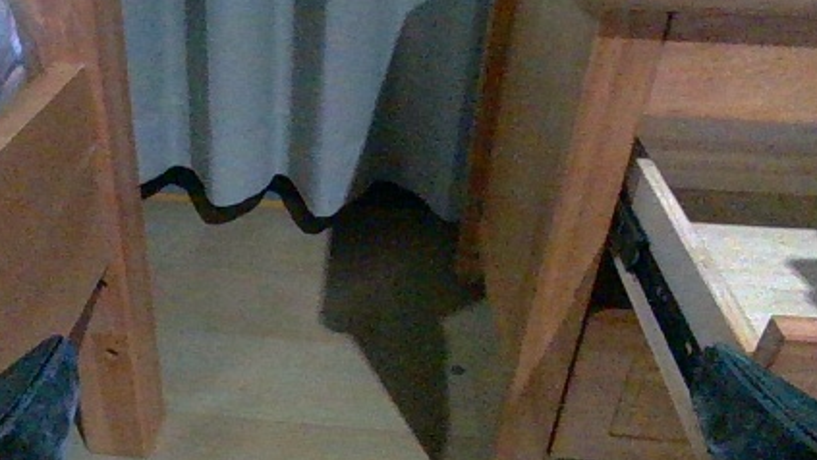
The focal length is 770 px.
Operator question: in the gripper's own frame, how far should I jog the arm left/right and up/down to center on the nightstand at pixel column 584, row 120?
0.145 metres to the right, 0.105 metres down

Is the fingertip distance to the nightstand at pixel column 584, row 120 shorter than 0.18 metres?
No

